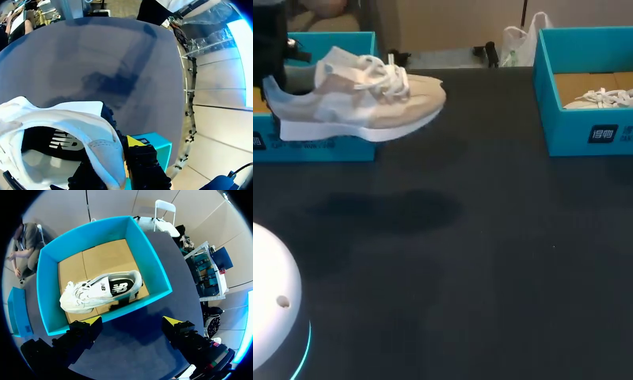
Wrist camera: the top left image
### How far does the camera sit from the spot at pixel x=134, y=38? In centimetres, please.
43.9 cm

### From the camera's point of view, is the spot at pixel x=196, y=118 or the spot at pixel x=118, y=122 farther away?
the spot at pixel x=196, y=118

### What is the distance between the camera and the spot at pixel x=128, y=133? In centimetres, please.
42.1 cm

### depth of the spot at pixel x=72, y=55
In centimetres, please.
35.5 cm

